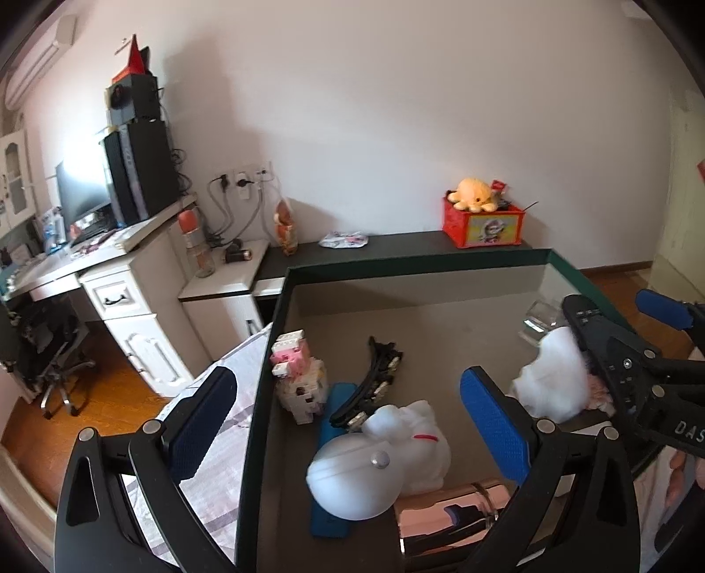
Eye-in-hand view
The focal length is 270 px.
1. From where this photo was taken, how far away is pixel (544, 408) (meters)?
0.118 m
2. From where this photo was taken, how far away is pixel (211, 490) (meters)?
0.123 m
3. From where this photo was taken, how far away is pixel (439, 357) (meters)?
0.205 m
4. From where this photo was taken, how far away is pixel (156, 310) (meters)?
0.730 m
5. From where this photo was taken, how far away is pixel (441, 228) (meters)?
1.193 m
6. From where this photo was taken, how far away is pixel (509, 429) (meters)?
0.064 m
